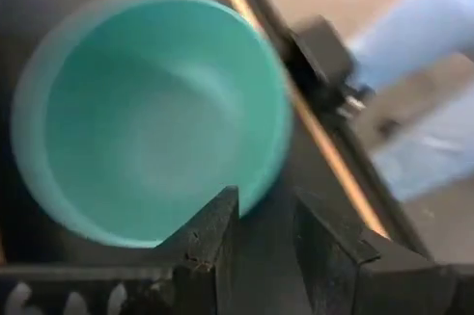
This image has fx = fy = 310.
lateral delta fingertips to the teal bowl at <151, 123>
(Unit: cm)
8 centimetres to the left

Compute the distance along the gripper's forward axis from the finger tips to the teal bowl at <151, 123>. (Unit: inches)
about 5 inches

